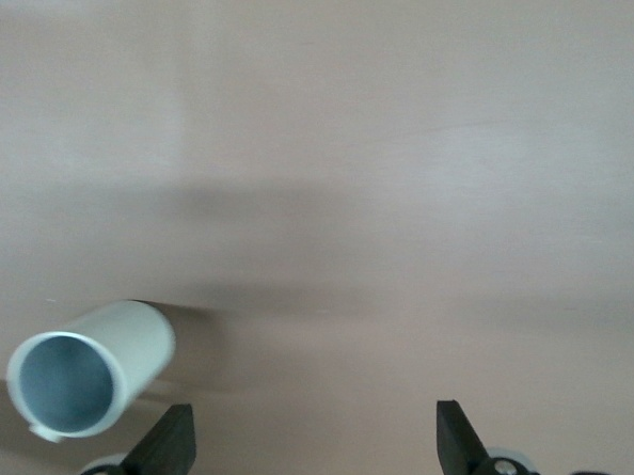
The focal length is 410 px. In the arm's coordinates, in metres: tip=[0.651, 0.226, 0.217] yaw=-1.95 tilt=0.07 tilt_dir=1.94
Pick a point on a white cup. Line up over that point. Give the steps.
White cup: at (75, 376)
Spot straight below the gripper: (342, 282)
Error right in the picture ~ -0.226 m
Error up in the picture ~ -0.070 m
Picture right, in the arm's axes = (cos(yaw), sin(yaw)) = (cos(-1.95), sin(-1.95)) = (-0.370, -0.929)
Picture up, in the arm's axes = (-sin(yaw), cos(yaw)) = (0.929, -0.370)
Move = error right * picture right + error up * picture up = -0.226 * (-0.370, -0.929) + (-0.070) * (0.929, -0.370) = (0.019, 0.236) m
Target = tip + move = (0.651, 0.226) + (0.019, 0.236) = (0.670, 0.462) m
Distance to move = sqrt(0.019**2 + 0.236**2) = 0.237 m
Lined up before moving (within 0.02 m)? 0.237 >= 0.02, so no
